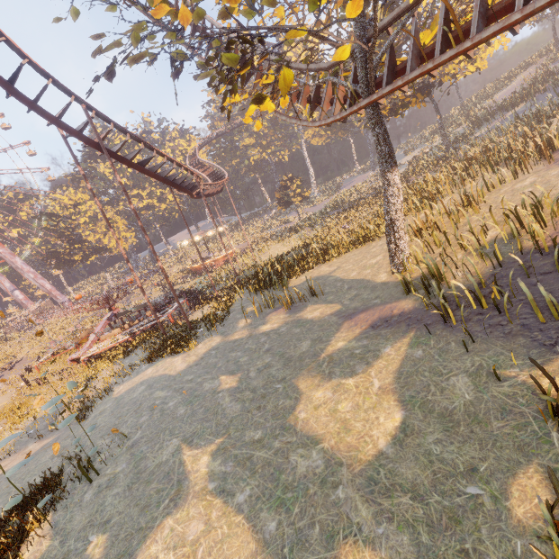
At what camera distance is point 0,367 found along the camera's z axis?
98.9ft

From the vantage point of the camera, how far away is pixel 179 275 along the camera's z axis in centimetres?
4477

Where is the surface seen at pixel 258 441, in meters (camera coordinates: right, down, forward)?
(-0.48, 3.73, 6.60)

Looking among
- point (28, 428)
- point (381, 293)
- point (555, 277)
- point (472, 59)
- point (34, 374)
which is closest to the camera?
point (555, 277)

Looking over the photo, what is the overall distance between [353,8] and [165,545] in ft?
40.0

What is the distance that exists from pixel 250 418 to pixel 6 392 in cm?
2215

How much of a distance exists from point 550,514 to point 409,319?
5795 mm

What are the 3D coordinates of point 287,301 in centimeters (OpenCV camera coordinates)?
(41, 112, 1480)

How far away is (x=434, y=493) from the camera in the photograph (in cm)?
439

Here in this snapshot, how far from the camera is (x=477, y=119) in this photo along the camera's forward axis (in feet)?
113

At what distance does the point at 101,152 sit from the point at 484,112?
131 ft

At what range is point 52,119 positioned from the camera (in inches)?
490

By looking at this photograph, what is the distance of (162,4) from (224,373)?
1068 centimetres

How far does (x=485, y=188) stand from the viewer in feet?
50.2

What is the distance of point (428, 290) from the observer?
922 centimetres

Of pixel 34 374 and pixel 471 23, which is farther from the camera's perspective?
pixel 34 374

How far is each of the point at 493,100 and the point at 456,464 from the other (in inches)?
1880

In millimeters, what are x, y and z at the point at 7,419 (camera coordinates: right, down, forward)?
(-14310, 7354, 14953)

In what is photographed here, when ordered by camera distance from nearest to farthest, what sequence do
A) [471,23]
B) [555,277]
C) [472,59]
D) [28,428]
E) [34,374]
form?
1. [555,277]
2. [471,23]
3. [28,428]
4. [34,374]
5. [472,59]

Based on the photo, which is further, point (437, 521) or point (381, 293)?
point (381, 293)

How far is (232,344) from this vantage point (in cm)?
1252

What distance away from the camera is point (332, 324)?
10.8m
